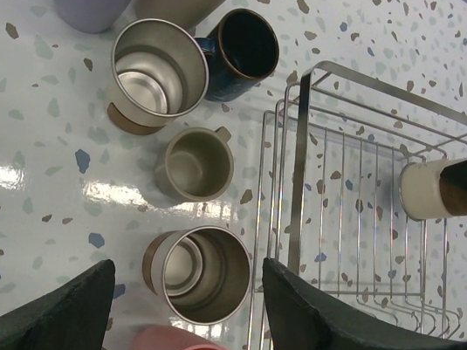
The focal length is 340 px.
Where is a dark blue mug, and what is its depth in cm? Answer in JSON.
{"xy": [240, 48], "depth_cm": 33.1}
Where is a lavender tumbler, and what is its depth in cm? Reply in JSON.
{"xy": [91, 13], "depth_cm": 27.7}
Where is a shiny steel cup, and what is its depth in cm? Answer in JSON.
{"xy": [195, 268], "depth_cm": 34.6}
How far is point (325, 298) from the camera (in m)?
0.098
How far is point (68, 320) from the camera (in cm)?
9.5
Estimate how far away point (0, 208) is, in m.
0.279
